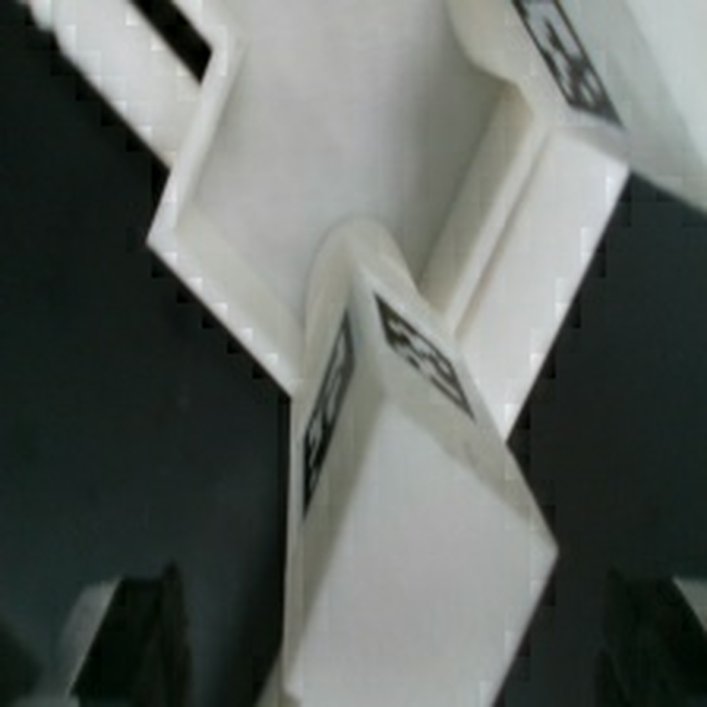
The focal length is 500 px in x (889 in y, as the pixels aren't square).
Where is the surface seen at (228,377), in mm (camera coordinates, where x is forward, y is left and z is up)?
(158, 41, -5)

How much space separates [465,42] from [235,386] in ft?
0.298

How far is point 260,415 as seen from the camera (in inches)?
6.35

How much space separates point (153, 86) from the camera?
0.408 feet

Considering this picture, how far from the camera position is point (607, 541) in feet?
0.607

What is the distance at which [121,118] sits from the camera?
140mm

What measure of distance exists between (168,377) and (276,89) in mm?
60

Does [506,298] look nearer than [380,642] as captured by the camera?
No

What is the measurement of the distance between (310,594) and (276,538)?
0.098m

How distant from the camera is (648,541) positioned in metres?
0.187

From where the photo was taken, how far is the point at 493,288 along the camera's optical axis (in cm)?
13.3

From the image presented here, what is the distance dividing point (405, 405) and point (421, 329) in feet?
0.130

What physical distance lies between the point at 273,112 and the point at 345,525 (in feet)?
0.301

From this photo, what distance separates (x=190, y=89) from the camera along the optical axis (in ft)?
0.421

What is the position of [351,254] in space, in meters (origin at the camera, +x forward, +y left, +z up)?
(0.120, 0.002, 0.013)

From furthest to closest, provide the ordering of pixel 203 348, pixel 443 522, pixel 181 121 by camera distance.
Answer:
pixel 203 348, pixel 181 121, pixel 443 522

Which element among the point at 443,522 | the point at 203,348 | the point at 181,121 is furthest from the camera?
the point at 203,348

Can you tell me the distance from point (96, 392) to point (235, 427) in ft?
0.138

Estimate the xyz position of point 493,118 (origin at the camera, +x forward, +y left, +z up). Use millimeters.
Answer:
(148, -40, 38)

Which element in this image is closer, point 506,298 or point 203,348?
point 506,298

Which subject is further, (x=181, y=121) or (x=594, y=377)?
(x=594, y=377)

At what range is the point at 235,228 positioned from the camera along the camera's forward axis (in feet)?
0.487

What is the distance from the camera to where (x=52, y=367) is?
15.2 centimetres
